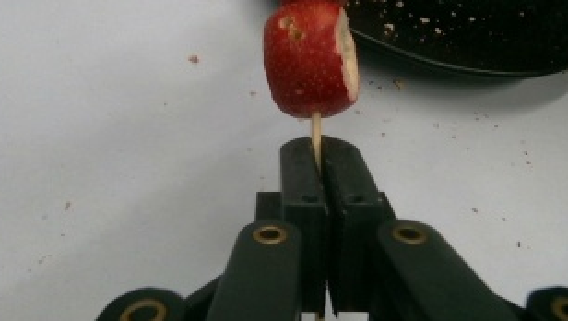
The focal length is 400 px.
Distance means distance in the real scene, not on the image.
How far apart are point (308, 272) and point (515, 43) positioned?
19.1 centimetres

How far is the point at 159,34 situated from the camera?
18.5 cm

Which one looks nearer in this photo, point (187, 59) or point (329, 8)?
point (329, 8)

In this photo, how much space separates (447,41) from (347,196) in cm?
15.5

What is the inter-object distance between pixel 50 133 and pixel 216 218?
7.0 centimetres

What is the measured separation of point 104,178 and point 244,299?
10.1cm

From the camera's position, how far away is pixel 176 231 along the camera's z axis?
0.133 m

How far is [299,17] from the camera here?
8.2 centimetres

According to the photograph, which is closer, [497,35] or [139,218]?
[139,218]

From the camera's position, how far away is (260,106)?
0.559 ft

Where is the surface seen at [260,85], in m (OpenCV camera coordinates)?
(-0.010, -0.033, 0.177)

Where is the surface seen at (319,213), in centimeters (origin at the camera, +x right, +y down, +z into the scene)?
(0.7, 1.0, 7.8)

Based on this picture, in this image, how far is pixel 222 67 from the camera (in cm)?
18.0

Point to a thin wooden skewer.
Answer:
(314,126)

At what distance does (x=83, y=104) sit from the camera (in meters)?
0.155

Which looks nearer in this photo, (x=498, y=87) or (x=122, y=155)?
(x=122, y=155)

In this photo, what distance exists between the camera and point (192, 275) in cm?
12.5

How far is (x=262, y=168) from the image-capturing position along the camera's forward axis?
0.501 feet
